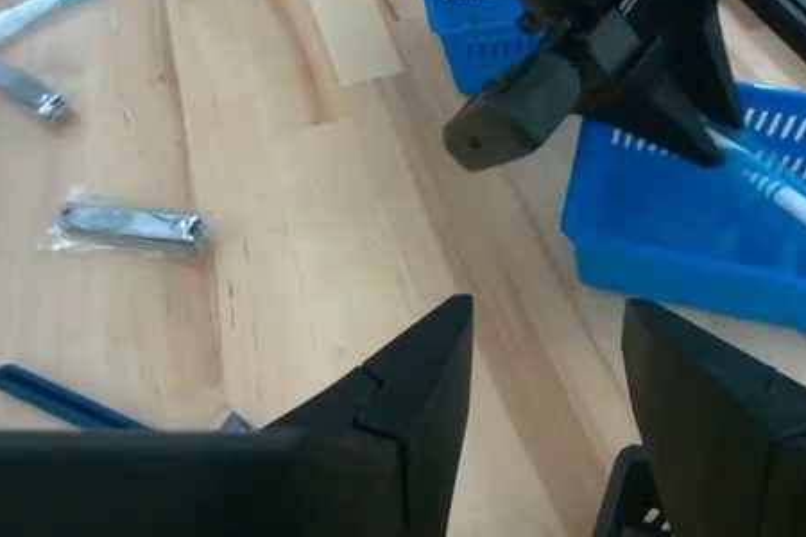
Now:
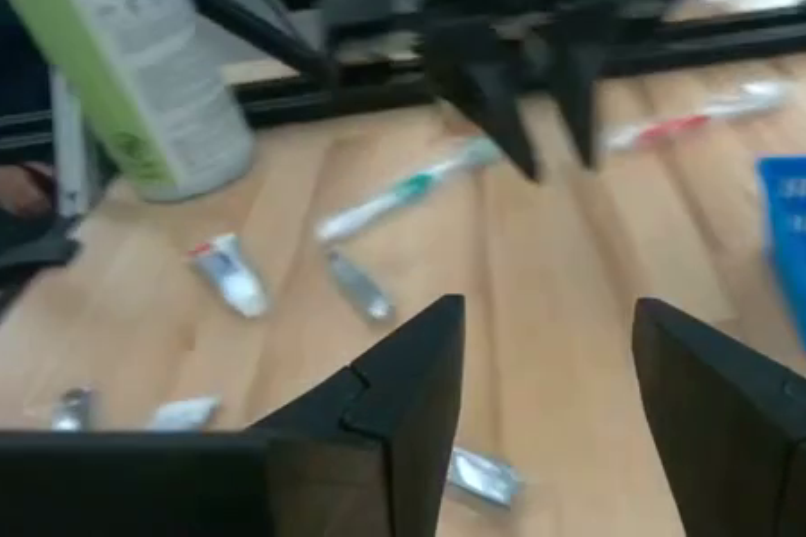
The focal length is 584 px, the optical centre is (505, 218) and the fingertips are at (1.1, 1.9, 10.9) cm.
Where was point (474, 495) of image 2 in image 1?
[154, 240]
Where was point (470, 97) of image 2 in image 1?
out of view
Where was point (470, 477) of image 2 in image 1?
[151, 227]
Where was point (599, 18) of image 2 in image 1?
out of view
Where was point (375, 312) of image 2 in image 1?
[46, 111]
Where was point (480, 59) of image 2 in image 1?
out of view
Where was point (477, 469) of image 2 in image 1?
[161, 219]
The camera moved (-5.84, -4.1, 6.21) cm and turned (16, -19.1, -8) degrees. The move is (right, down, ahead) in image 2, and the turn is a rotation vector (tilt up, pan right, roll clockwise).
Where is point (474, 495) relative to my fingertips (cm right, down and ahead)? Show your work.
Match in image 1: (154, 240)
Lens distortion: small
With the camera's turn undone = (154, 240) rotated by (-16, 19.1, 8) degrees = (364, 364)
Shift in y = 364 - 495 = -131 px
Pixels from centre = 364 - 218 = 146 px
Depth = (focal length × move down - pixels from centre × move ahead) / shift = (584 × (-4.1) - 146 × 6.21) / (-131) = (-2394.4 - 906.66) / (-131) = -3301.06 / (-131) = 25.2 cm
Right of the camera = (x - centre x) × depth / focal length = (474 - 505) × 25.2 / 584 = -1.3 cm
Down from the camera = (y - centre y) × depth / focal length = (495 - 218) × 25.2 / 584 = 12.0 cm
From the fingertips = (right, down, depth) - fingertips = (-1.3, 12.0, 25.2) - (1.1, 1.9, 10.9) = (-2.4, 10.1, 14.3) cm
Between the fingers? no
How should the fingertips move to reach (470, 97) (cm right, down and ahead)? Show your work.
Match in image 1: out of view, so can't triangulate
Estimated depth ≈ 27.5 cm
Right of the camera = (x - centre x) × depth / focal length = (470 - 505) × 27.5 / 584 = -1.6 cm
Down from the camera = (y - centre y) × depth / focal length = (97 - 218) × 27.5 / 584 = -5.7 cm
From the fingertips = (right, down, depth) - fingertips = (-1.6, -5.7, 27.5) - (1.1, 1.9, 10.9) = (-2.7, -7.6, 16.6) cm
Between the fingers? no
